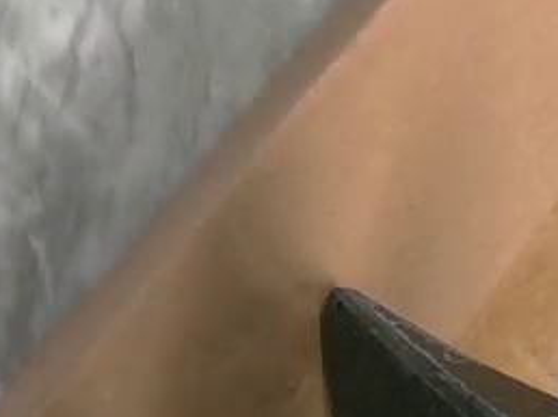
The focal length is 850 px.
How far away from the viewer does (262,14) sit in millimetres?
279

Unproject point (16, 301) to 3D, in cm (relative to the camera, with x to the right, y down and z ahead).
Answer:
(-7.3, 2.6, 22.7)

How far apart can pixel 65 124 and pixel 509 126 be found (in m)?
0.127

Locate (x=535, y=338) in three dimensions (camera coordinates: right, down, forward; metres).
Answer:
(0.046, 0.024, 0.167)

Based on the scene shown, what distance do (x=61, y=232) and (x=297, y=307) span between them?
0.109 m

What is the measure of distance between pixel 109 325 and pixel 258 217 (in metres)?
0.032

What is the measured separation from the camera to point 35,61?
24.4cm

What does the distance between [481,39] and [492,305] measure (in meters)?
0.051

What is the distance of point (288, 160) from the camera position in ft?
0.501

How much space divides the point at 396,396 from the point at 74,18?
17.7 centimetres

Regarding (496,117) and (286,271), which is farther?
(496,117)

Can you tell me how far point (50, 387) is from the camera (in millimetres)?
133

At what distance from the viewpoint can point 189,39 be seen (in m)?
0.266

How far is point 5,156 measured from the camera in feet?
0.768

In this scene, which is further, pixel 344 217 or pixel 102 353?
pixel 344 217

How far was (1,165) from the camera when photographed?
0.233 metres

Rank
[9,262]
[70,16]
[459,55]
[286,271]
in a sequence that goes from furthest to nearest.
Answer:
[70,16], [9,262], [459,55], [286,271]

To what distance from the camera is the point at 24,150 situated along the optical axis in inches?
9.33

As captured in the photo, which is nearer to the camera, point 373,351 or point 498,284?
point 373,351

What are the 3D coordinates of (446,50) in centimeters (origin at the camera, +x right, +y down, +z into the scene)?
(3.1, -3.0, 17.1)

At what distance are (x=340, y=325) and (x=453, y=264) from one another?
31mm

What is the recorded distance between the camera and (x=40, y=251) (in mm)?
232

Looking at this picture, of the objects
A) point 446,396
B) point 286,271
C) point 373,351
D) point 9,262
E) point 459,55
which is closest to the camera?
point 446,396
